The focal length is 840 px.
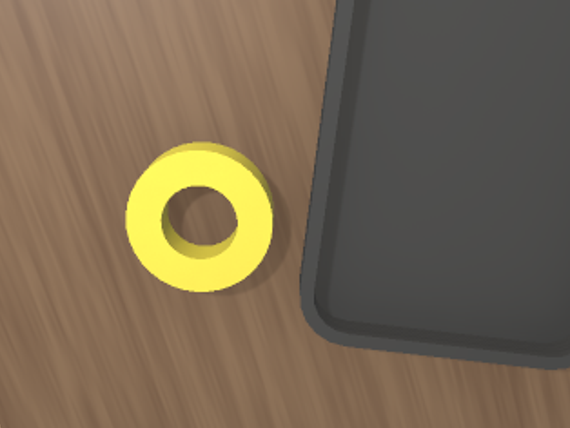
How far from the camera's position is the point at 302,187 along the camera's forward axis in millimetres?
367

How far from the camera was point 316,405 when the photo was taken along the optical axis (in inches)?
15.50

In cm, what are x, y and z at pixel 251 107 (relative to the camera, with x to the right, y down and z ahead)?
(-1.4, -4.5, 35.8)

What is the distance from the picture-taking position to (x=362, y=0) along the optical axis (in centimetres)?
34.4

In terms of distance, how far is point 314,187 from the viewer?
1.140 ft

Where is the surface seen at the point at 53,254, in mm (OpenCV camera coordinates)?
(-103, 18, 376)

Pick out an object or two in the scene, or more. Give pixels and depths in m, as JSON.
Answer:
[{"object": "tray", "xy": [501, 80], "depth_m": 0.351}]

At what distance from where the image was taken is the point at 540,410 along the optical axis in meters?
0.393

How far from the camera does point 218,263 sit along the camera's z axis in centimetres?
35.6

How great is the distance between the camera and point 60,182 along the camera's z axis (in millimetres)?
368

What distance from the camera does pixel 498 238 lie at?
1.209ft
